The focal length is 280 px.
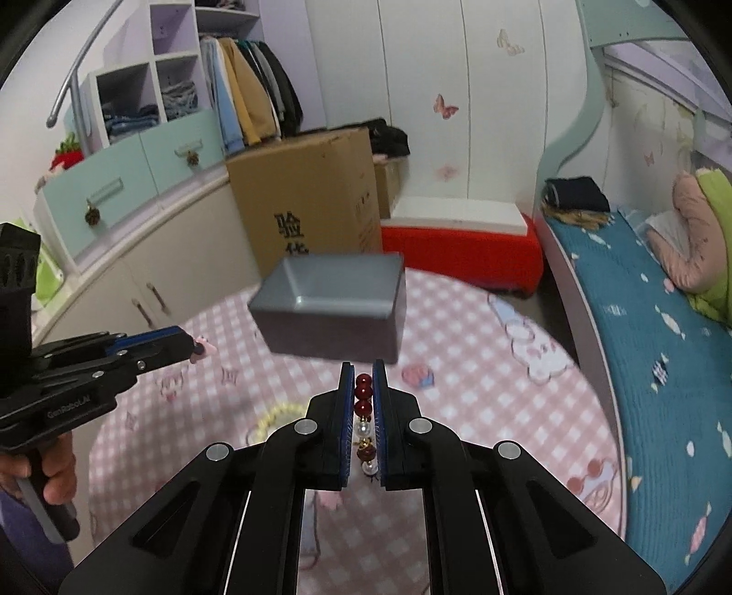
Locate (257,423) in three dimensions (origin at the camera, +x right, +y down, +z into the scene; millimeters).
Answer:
(-97, 112, 239)

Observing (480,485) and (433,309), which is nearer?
(480,485)

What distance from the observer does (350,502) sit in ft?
0.580

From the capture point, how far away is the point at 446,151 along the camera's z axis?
49.59 inches

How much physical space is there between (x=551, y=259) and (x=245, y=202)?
4.220ft

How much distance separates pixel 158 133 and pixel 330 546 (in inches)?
43.87

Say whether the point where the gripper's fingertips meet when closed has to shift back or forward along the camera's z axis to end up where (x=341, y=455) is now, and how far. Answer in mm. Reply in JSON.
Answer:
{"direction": "back", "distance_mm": 56}

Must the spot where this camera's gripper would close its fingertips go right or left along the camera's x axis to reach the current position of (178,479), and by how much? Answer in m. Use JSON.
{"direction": "left", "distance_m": 0.049}

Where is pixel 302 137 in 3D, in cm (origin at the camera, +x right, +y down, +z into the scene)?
(-23.3, -67.0, 97.5)

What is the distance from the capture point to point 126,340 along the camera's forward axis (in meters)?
0.131

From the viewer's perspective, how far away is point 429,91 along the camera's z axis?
1.066 m

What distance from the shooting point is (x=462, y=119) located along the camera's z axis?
1118 mm

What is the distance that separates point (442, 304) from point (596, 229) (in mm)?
1230

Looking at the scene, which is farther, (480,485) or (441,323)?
(441,323)

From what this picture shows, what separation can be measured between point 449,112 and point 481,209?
0.527 m

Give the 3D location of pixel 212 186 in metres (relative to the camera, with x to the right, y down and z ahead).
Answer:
(-0.526, -0.423, 0.850)

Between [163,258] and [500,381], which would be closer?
[500,381]

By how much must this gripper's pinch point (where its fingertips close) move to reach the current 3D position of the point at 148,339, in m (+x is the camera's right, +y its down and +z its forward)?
(-0.128, -0.016, 0.004)

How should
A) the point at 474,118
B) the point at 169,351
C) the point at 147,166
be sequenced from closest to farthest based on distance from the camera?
1. the point at 169,351
2. the point at 147,166
3. the point at 474,118

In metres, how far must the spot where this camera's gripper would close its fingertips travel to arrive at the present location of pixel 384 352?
0.131

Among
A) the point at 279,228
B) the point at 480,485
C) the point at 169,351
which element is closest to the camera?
the point at 480,485

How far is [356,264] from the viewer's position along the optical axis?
0.313 m

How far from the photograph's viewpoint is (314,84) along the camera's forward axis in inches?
43.99

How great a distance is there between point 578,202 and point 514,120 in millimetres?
508

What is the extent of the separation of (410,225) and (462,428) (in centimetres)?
116.1

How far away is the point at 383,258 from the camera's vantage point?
299 millimetres

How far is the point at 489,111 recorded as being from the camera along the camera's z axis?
3.408ft
